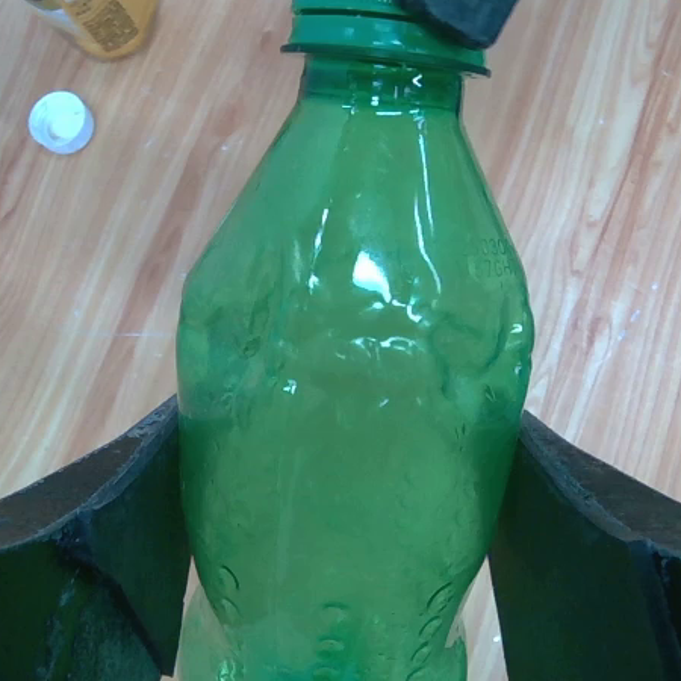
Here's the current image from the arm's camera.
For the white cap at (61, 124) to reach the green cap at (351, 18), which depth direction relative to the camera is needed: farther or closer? closer
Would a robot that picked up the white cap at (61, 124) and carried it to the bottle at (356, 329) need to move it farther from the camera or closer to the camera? closer
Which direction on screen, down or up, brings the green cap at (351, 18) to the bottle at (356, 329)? down
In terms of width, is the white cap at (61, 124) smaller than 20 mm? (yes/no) No
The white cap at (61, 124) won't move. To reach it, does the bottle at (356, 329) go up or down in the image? up
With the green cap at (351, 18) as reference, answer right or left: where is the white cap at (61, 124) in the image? left
